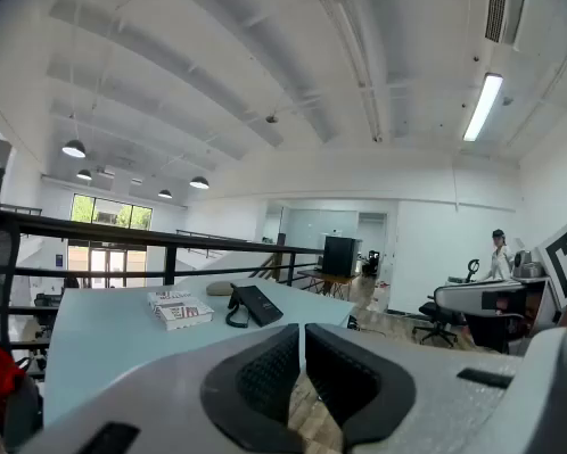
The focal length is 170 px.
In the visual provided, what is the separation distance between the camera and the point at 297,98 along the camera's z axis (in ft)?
9.02

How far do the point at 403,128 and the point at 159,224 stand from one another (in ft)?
26.65

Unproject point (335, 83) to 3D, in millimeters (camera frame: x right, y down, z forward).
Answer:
(786, -2359, 2309)

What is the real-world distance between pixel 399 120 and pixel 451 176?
57.80 inches

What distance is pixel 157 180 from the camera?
5.79 m

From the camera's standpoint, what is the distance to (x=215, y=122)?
3805 mm

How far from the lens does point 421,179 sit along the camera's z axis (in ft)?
8.79

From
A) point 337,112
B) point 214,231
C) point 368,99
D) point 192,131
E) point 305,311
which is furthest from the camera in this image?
point 214,231

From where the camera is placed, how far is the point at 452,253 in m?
2.28

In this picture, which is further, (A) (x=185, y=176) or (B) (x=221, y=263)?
(A) (x=185, y=176)

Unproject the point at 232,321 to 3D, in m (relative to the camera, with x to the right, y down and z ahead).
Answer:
(-0.187, 0.335, 0.557)

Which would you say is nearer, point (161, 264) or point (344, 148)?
point (344, 148)

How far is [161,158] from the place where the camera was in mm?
5029

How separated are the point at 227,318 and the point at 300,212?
5.47 m

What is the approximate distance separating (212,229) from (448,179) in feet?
21.46

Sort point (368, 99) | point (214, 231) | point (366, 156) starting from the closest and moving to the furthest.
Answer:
point (368, 99) → point (366, 156) → point (214, 231)

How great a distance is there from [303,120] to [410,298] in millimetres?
4265

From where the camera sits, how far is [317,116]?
10.571 feet

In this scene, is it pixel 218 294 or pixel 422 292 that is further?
pixel 422 292

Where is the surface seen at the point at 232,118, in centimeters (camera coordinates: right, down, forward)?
(-120.5, -253.0, 367.5)

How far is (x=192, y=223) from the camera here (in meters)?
6.46

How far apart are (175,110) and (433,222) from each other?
5970 millimetres

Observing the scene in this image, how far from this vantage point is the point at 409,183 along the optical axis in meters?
2.80
